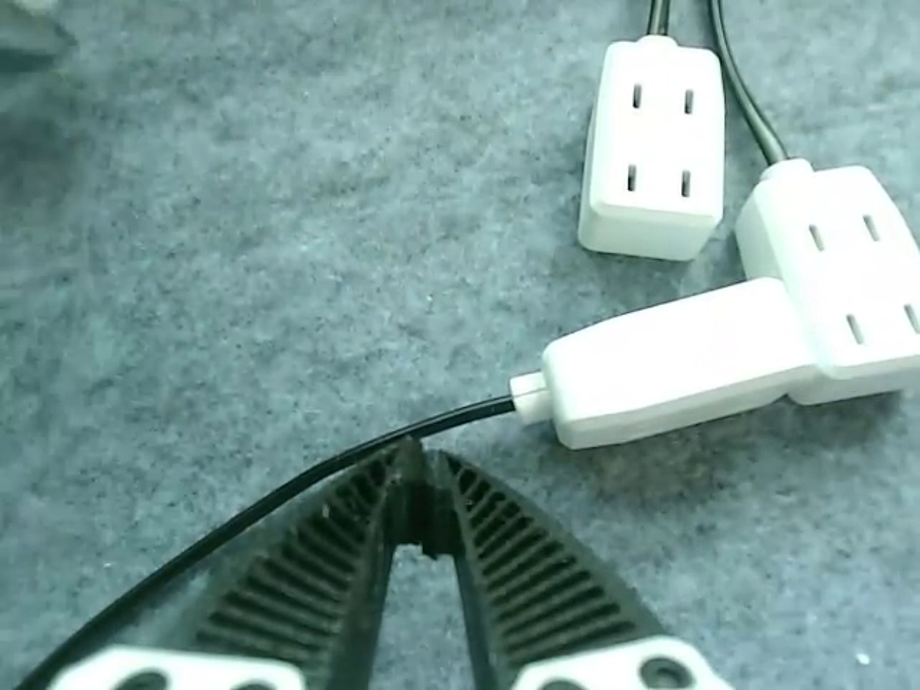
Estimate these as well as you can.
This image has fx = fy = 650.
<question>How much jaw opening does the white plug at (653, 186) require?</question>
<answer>Approx. 30 mm.</answer>
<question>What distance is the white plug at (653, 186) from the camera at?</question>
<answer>Approx. 143 mm.</answer>
